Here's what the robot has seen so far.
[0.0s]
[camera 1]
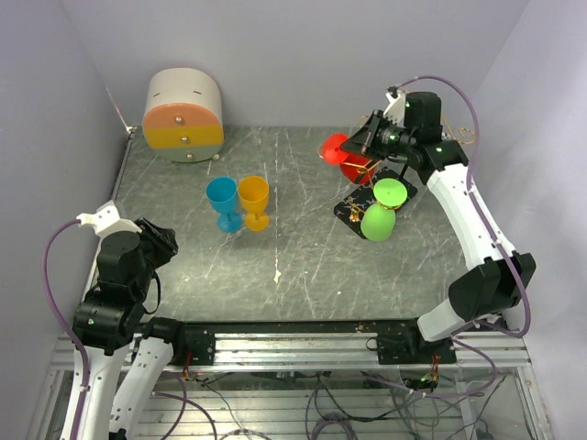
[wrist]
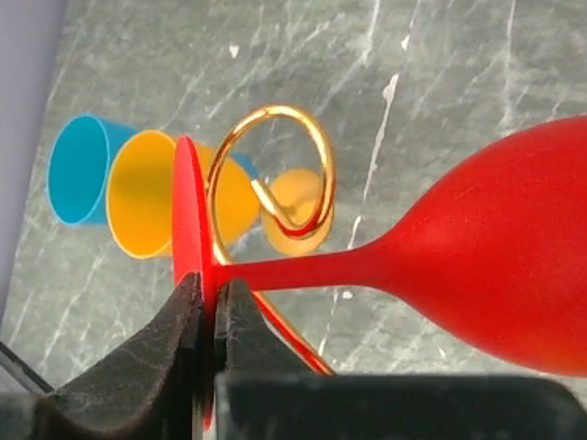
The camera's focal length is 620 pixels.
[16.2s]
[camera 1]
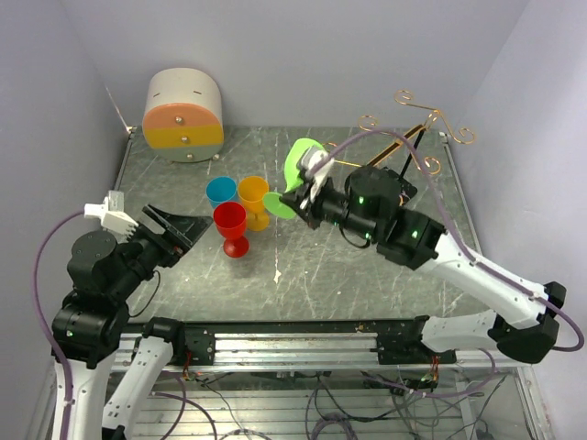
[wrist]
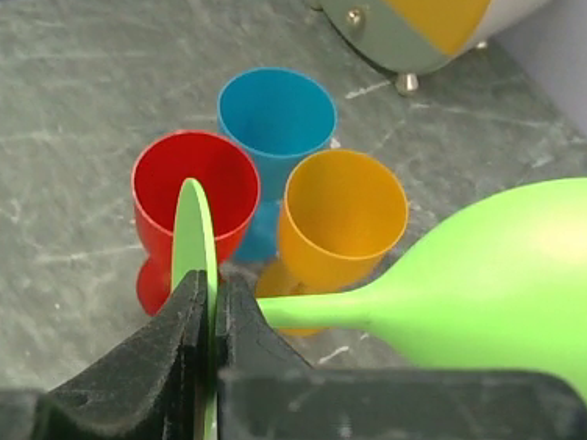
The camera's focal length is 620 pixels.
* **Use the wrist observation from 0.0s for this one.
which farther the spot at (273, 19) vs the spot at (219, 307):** spot at (273, 19)
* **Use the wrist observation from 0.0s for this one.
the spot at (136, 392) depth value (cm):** 7.7
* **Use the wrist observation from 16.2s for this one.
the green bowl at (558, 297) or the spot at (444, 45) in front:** green bowl at (558, 297)
